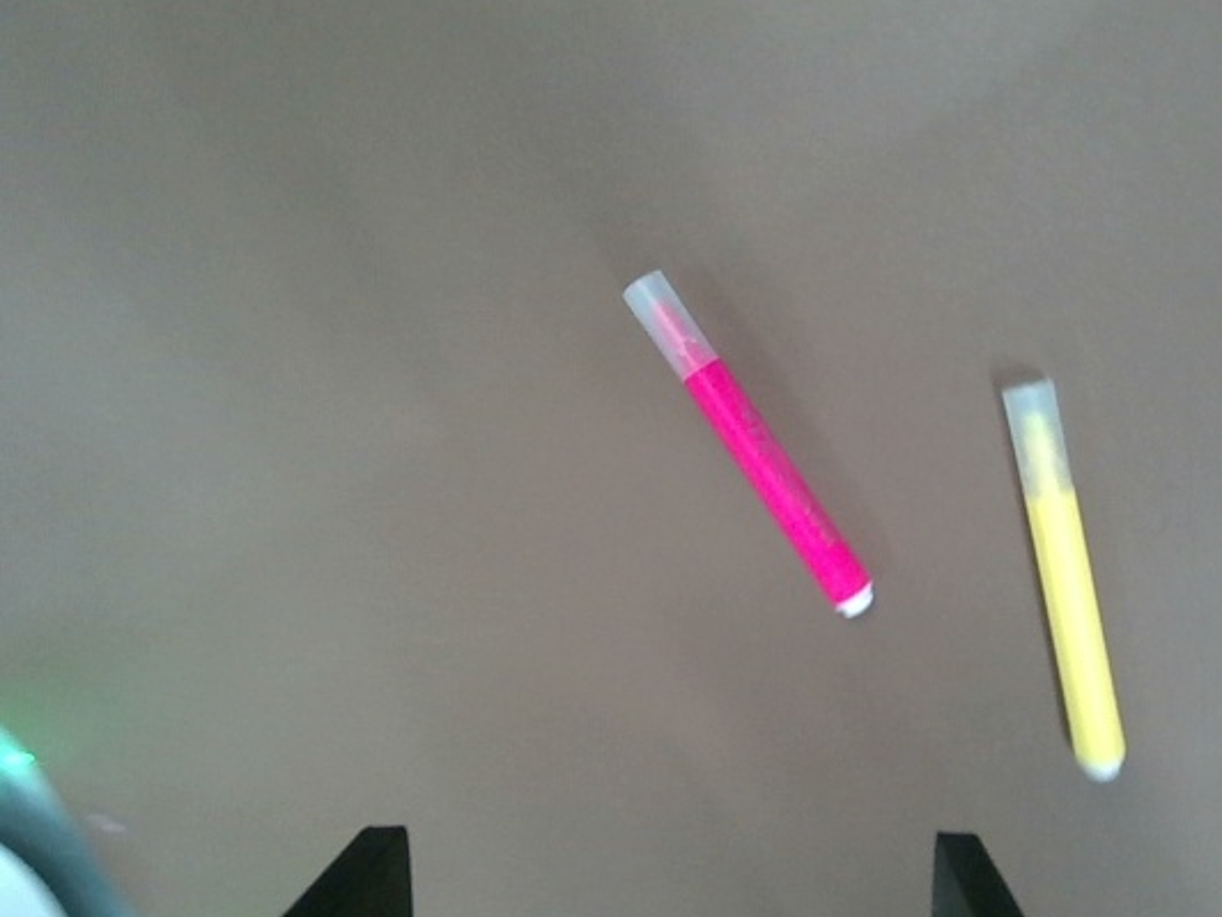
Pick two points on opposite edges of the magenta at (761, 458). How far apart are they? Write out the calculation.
True size ~ 13.4 cm
Edges: (640, 279), (864, 611)
Size in the image = sqrt((864 - 640)**2 + (611 - 279)**2) = 400 px
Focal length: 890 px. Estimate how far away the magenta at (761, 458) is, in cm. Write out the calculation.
Distance from the camera = focal length * true size / size in the image = 890 * 13.4 / 400 = 29.8 cm
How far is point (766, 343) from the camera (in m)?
0.294
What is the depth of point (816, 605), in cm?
31.1
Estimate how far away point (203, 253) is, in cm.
33.6
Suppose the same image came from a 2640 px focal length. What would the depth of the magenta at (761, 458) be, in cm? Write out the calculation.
Distance from the camera = focal length * true size / size in the image = 2640 * 13.4 / 400 = 88.4 cm
